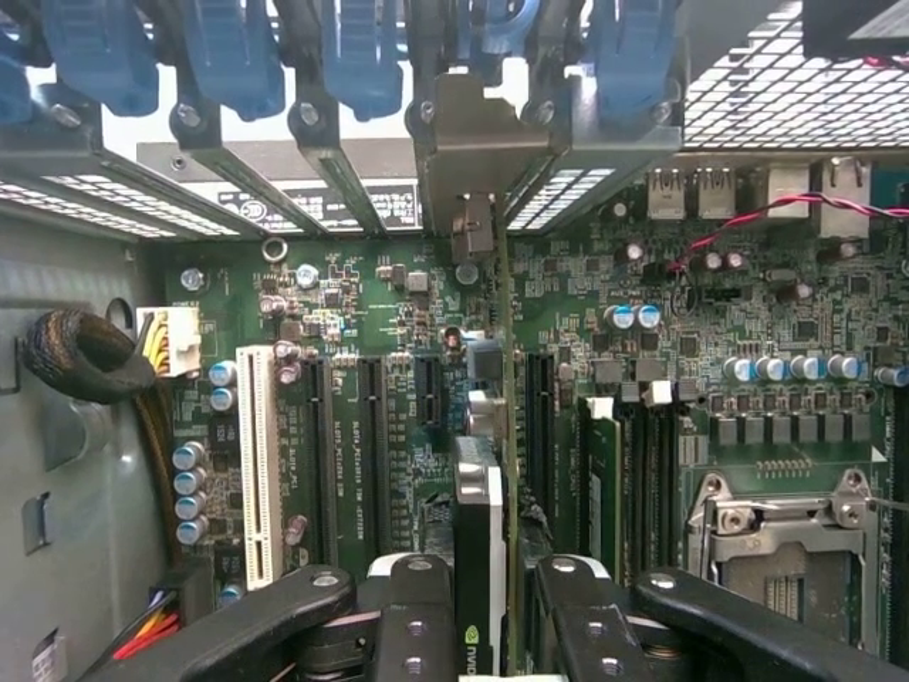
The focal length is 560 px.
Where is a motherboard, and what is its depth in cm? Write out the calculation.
Position in the image: (705, 419)
Edge pixels: (199, 377), (897, 433)
Span in the image = sqrt((897 - 199)^2 + (433 - 377)^2) = 700 px
Real span: about 26.7 cm
Distance = focal length * real span / span in the image = 560 * 26.7 / 700 = 21.4 cm
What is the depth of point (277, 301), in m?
0.199
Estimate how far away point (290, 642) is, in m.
0.090
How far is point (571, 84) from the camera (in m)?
0.097
